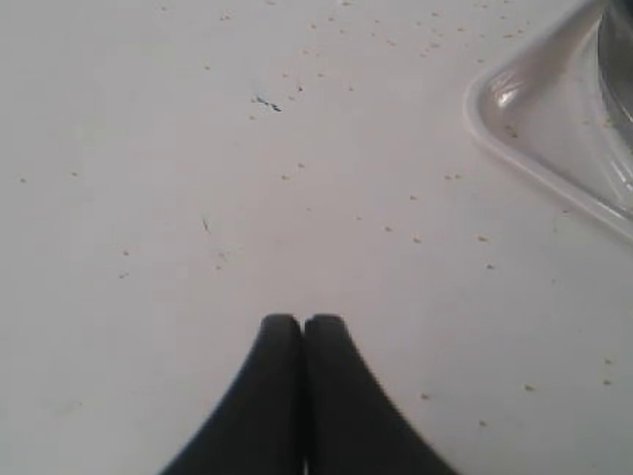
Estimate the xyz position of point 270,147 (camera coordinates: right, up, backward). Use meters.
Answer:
(-0.019, 0.037, -0.297)

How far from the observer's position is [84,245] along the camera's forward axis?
0.874 ft

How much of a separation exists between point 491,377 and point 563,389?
0.071ft

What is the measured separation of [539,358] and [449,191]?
0.241ft

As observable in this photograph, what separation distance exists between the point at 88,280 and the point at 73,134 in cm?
7.7

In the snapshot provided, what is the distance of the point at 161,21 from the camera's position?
350 mm

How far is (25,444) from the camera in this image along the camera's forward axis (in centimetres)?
22.2

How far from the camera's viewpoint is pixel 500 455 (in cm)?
22.2

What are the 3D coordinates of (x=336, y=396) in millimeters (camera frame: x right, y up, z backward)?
(2, -19, -91)

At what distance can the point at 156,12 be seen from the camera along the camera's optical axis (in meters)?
0.35

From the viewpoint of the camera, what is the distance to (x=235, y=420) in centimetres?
8.6

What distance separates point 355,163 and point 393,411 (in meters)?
0.21

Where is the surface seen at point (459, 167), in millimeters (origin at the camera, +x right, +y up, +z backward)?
(57, 28, -290)

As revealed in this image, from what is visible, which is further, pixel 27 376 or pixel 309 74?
pixel 309 74

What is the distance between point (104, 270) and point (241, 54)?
12.9cm

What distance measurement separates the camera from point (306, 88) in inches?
12.55

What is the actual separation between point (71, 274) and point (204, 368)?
0.206ft

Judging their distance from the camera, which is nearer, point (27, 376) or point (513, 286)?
point (27, 376)

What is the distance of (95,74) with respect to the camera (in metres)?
0.33

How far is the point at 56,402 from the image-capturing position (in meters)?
0.23

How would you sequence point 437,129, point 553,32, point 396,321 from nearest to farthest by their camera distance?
point 396,321, point 437,129, point 553,32

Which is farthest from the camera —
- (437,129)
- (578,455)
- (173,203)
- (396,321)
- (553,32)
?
(553,32)

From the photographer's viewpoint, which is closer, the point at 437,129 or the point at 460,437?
the point at 460,437
